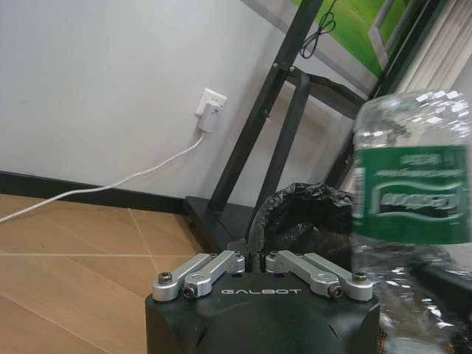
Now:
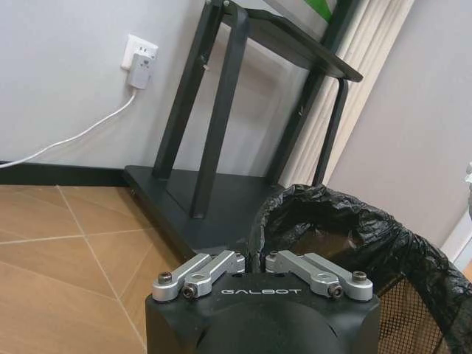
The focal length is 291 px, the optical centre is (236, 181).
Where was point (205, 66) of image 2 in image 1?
[267, 116]
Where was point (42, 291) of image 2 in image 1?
[122, 300]
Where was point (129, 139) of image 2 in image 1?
[192, 173]
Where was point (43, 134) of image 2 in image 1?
[126, 165]
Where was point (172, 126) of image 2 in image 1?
[231, 166]
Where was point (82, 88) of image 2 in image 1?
[162, 129]
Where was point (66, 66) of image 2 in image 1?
[153, 112]
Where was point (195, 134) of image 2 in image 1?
[248, 172]
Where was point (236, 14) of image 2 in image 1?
[299, 78]
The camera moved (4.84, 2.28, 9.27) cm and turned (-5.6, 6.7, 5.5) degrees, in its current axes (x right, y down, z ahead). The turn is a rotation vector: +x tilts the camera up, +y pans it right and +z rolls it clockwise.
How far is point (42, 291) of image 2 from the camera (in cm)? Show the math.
Match in image 1: (122, 300)
Lens distortion: small
Corrected for the turn = (122, 300) rotated by (5.6, -6.7, -5.5) degrees = (97, 285)
Disparity in x = 97 − 42 = 55 px
Pixels from centre = 97 − 236 = -139 px
Depth = (focal length × move right − pixels from centre × move ahead) ÷ disparity = (291 × 4.84 − (-139) × 9.27) ÷ 55 = (1408.44 − (-1288.53)) ÷ 55 = 2696.97 ÷ 55 = 49.0 cm
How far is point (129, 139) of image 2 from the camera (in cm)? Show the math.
Match in image 1: (192, 173)
Lens distortion: small
Corrected for the turn = (192, 173) rotated by (5.6, -6.7, -5.5) degrees = (154, 150)
Disparity in x = 154 − 129 = 25 px
Pixels from centre = 154 − 236 = -82 px
Depth = (focal length × move right − pixels from centre × move ahead) ÷ disparity = (291 × 4.84 − (-82) × 9.27) ÷ 25 = (1408.44 − (-760.14)) ÷ 25 = 2168.58 ÷ 25 = 86.7 cm
